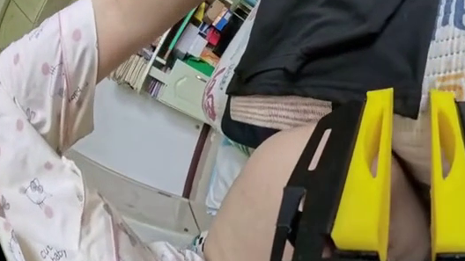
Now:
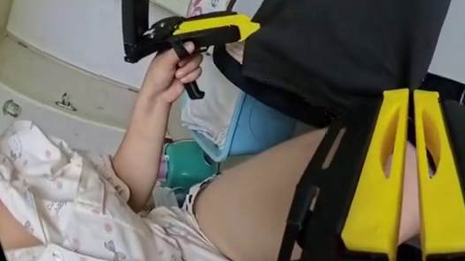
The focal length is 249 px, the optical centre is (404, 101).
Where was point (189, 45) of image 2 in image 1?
moved
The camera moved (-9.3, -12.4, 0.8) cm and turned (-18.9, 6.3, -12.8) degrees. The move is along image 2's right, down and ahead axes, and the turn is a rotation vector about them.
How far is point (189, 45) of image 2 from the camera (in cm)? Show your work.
In image 1: it moved, so can't triangulate
Depth by eye ≈ 29.6 cm
